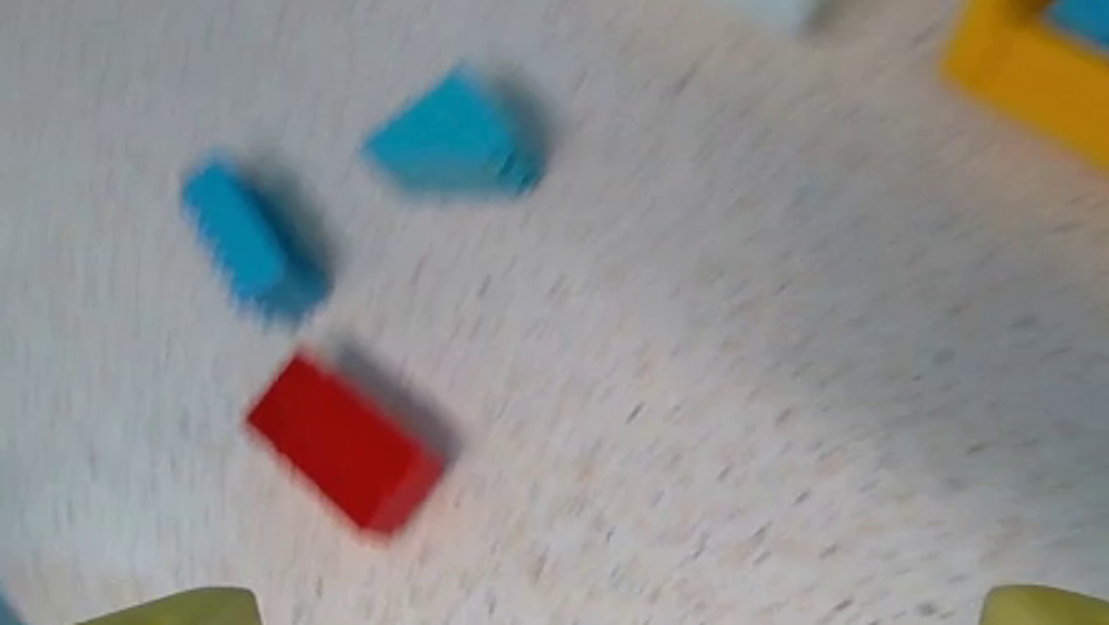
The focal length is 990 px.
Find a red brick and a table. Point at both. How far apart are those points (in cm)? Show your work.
Red brick: pixel (344, 443), depth ≈ 31.4 cm
Table: pixel (801, 488), depth ≈ 29.6 cm
Gap across the image ≈ 14.3 cm
Depth gap = 31.4 - 29.6 = 1.8 cm
Straight-line distance = √(gap across the image² + depth gap²) = √(14.3² + 1.8²) = 14.4 cm
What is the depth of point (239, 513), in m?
0.340
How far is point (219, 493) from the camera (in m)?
0.345
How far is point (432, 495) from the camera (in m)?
0.324
